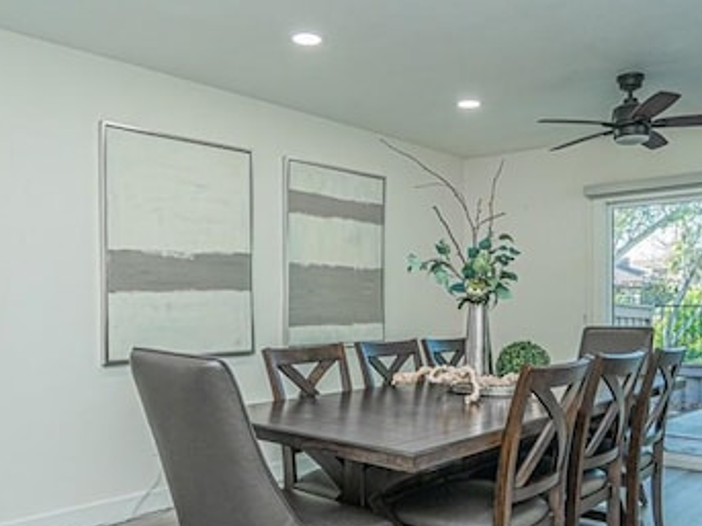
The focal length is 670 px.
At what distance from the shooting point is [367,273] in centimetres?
508

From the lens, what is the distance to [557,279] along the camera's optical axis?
5423mm

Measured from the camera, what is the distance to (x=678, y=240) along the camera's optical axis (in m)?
4.86

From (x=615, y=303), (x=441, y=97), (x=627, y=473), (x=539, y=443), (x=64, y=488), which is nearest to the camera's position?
(x=539, y=443)

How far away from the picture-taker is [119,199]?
370 centimetres

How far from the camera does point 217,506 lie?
5.99 feet

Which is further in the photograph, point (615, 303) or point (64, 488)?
point (615, 303)

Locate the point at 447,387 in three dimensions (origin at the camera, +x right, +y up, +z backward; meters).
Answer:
(0.47, -0.60, -3.19)

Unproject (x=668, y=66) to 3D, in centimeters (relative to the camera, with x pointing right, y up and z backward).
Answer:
(169, 104, -354)

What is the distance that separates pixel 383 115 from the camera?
472cm

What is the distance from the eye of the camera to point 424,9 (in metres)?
2.97

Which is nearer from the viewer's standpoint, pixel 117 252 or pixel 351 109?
pixel 117 252

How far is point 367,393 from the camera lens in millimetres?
3096

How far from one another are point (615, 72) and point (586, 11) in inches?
34.0

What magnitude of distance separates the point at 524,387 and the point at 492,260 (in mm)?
1116

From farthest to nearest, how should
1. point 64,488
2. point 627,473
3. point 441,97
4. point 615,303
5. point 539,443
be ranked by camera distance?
point 615,303 → point 441,97 → point 64,488 → point 627,473 → point 539,443

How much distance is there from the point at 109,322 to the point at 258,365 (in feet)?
3.37

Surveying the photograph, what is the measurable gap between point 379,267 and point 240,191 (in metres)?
1.37

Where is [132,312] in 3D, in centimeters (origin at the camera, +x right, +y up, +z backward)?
(-116, -27, -371)

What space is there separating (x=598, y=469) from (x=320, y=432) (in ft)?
4.79

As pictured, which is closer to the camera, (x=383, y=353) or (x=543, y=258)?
(x=383, y=353)

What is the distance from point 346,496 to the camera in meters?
2.37

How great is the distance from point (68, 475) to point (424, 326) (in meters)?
3.03
